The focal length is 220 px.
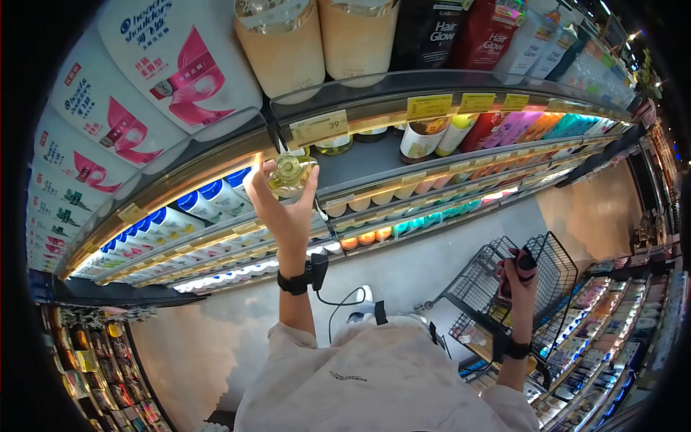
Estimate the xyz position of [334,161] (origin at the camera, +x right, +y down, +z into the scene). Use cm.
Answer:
(-6.7, -14.8, 53.0)

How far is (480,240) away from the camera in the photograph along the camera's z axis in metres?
1.60

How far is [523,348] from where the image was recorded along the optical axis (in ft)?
0.99

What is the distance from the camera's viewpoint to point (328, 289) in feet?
5.11

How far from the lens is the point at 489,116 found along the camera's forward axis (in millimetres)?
367

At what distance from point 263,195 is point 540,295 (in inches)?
51.74

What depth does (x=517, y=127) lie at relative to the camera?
16.56 inches

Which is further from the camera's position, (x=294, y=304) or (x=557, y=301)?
(x=557, y=301)

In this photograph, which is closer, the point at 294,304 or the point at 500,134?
the point at 294,304

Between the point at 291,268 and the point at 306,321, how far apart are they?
0.12 m

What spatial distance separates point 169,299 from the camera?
97.3 centimetres

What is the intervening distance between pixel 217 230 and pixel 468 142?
653 mm

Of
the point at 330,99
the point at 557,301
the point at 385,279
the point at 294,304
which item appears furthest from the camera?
the point at 385,279

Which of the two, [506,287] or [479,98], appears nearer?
[479,98]

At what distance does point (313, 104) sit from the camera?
0.22 metres

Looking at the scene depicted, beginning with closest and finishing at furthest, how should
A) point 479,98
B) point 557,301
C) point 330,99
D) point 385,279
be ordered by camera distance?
point 330,99, point 479,98, point 557,301, point 385,279

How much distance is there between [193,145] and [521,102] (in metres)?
0.50

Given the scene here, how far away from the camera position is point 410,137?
1.294 ft

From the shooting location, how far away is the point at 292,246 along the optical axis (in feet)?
1.06

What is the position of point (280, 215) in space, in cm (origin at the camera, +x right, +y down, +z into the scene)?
(-11.1, -0.9, 29.1)

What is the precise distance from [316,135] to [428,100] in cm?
14.6

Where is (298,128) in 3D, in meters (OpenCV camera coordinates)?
(-0.071, -0.105, 0.228)

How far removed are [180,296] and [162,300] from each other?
211mm
